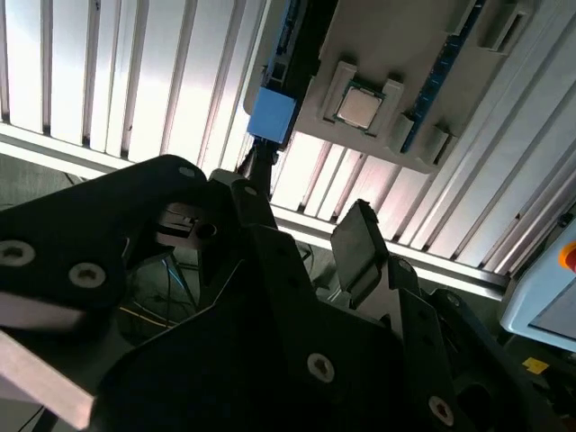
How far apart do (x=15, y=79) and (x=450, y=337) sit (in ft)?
1.390

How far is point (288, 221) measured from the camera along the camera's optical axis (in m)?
0.418

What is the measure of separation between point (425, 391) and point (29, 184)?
1616 mm

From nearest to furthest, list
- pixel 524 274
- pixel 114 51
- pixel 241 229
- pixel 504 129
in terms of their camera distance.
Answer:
pixel 241 229 < pixel 114 51 < pixel 504 129 < pixel 524 274

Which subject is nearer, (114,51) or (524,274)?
(114,51)

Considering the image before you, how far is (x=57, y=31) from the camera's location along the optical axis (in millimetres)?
320

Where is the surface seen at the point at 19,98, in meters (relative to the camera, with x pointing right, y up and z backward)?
(-0.265, 0.115, -0.350)

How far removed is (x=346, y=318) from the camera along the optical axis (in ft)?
0.289

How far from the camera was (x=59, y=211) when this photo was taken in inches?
2.88

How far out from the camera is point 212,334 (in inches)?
2.70

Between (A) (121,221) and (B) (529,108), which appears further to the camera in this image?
(B) (529,108)

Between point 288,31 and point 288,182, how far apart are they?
0.219 m

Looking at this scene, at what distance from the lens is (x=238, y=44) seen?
0.323 meters

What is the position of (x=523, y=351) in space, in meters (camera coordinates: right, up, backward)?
(1.065, -0.616, -1.585)

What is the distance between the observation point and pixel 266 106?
193mm

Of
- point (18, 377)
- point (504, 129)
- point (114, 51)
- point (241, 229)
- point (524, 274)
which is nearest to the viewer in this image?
point (18, 377)

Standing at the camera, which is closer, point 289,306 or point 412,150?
point 289,306

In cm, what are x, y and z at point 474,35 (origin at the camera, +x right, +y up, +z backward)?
(16.3, 15.5, -30.6)

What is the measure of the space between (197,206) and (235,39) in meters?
0.274

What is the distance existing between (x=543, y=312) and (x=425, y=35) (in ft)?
1.164

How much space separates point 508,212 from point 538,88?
13.7cm

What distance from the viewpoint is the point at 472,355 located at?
0.100 meters

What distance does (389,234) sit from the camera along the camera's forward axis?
0.421 metres
